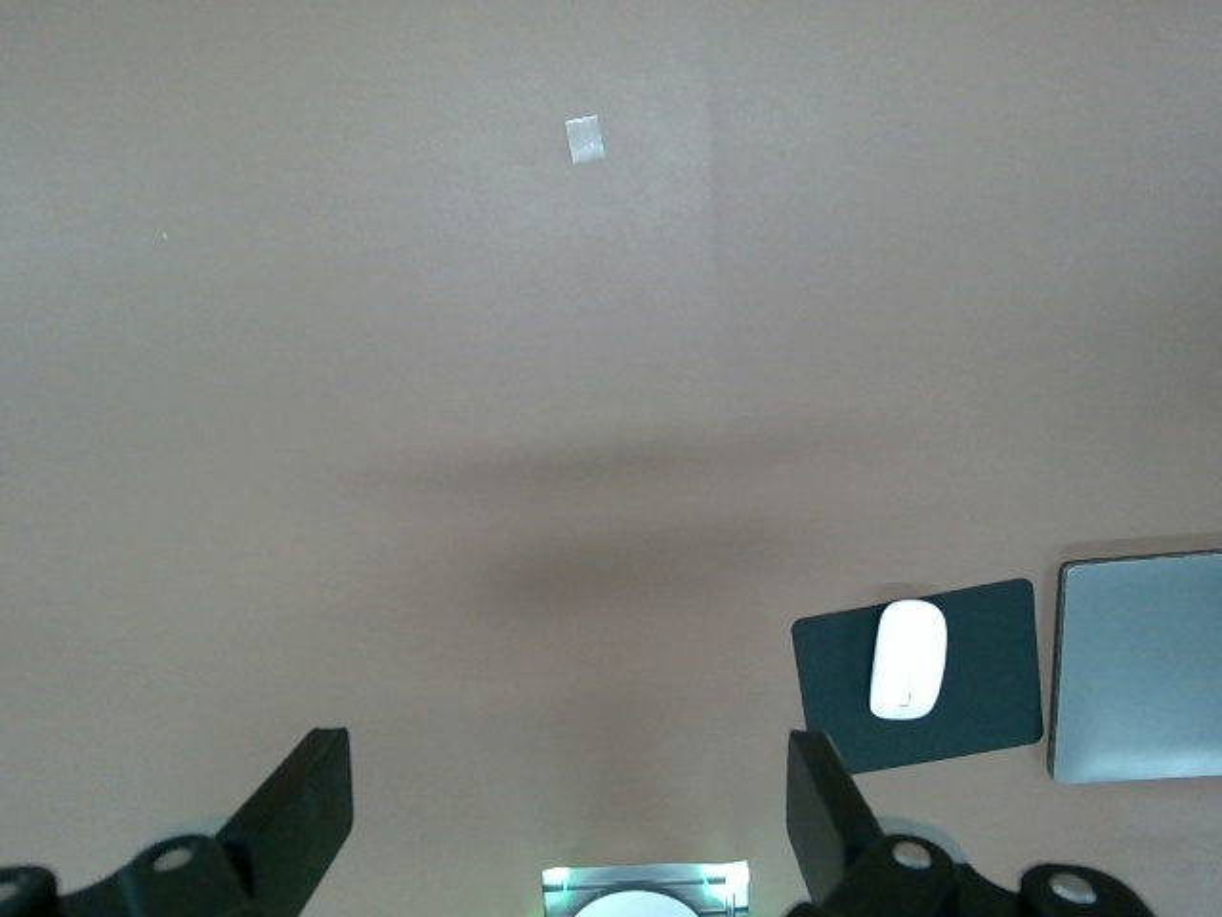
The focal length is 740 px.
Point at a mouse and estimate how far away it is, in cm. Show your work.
Pixel: (907, 660)
Edges: (872, 657), (945, 663)
Apparent size = √((945 - 872)² + (663 - 657)²) = 73 px
Actual size ≈ 6.1 cm
Distance = focal length · actual size / apparent size = 740 · 6.1 / 73 = 61.8 cm
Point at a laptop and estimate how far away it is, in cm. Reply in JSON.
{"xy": [1140, 665], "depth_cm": 62.9}
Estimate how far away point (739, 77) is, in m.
0.53
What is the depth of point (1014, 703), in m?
0.64
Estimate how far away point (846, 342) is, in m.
0.57
